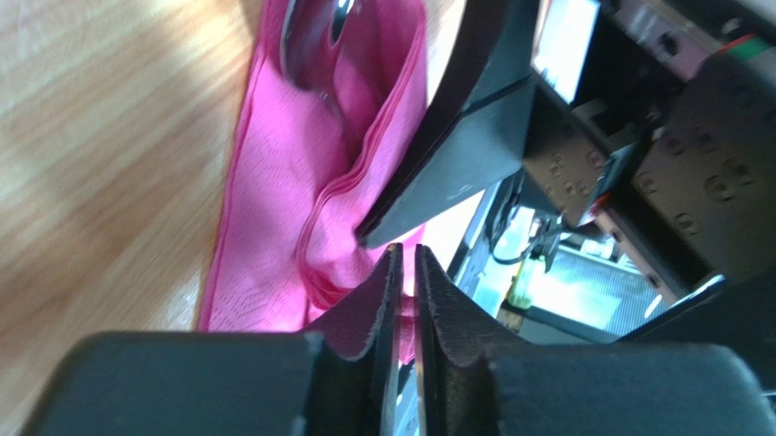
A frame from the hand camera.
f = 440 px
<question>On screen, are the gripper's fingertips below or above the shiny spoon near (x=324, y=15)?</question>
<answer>below</answer>
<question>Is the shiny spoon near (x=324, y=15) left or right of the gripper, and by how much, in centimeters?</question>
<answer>2.2 cm left</answer>
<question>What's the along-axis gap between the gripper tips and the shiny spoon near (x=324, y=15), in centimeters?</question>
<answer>~2.7 cm</answer>
